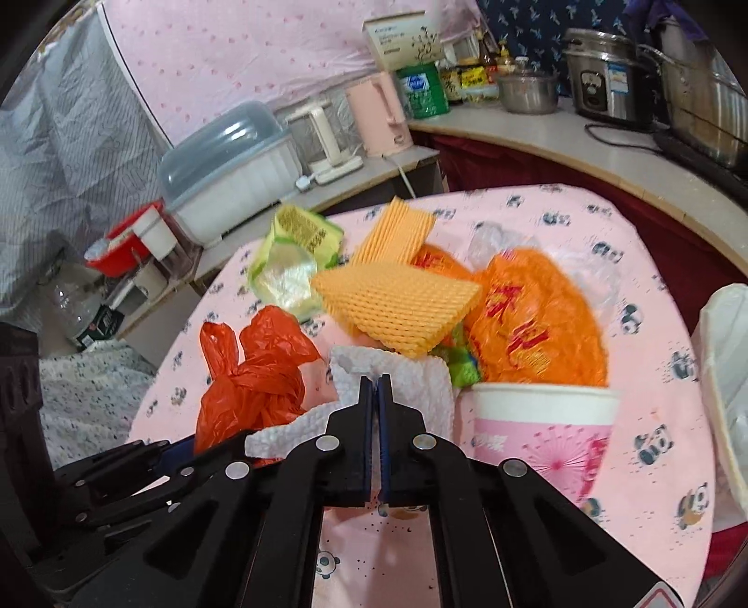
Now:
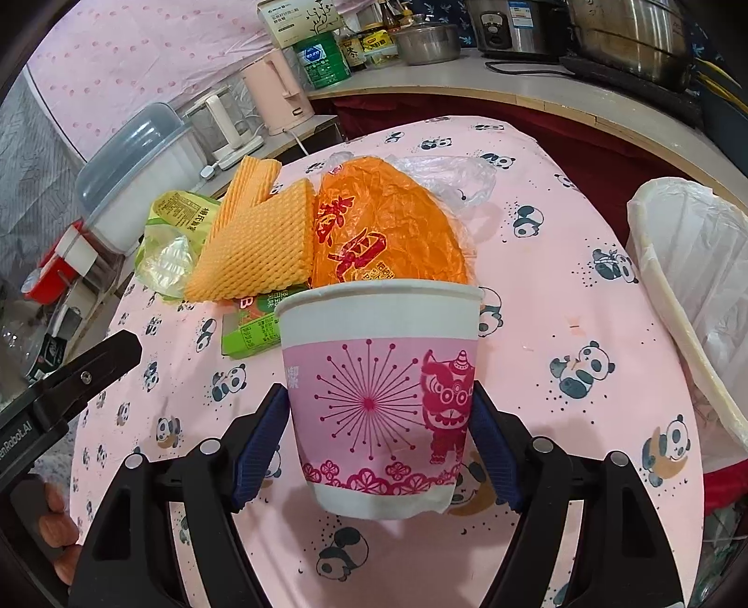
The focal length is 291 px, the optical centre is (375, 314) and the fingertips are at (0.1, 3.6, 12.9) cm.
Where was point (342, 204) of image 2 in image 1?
[513, 290]
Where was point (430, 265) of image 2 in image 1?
[580, 361]
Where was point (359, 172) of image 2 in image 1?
[531, 265]
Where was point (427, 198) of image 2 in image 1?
[585, 303]
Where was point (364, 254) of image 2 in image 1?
[531, 340]
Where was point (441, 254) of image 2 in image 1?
[589, 354]
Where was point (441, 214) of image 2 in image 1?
[593, 321]
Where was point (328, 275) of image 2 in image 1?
[498, 351]
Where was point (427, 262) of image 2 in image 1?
[578, 357]
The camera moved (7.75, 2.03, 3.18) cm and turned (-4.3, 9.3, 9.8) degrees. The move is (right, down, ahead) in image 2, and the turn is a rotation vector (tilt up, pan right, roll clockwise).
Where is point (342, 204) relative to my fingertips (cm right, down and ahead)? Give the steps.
In image 1: (513, 290)
Lens distortion: too large to triangulate
Estimated depth ≈ 16.0 cm
Right of the camera ≈ -1.9 cm
Down from the camera ≈ -6.4 cm
From the fingertips = (right, down, depth) - fingertips = (-1.9, -6.4, 16.0) - (0.1, 3.6, 12.9) = (-2.0, -10.0, 3.1) cm
If I closed now, would that point be between the fingertips? no
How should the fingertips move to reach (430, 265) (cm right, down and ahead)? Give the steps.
In image 1: (580, 361)
Lens distortion: too large to triangulate
Estimated depth ≈ 13.2 cm
Right of the camera = (x - centre x) · depth / focal length = (430 - 375) · 13.2 / 291 = 2.5 cm
Down from the camera = (y - centre y) · depth / focal length = (265 - 314) · 13.2 / 291 = -2.2 cm
From the fingertips = (right, down, depth) - fingertips = (2.5, -2.2, 13.2) - (0.1, 3.6, 12.9) = (2.4, -5.8, 0.3) cm
If I closed now, would that point be between the fingertips? no
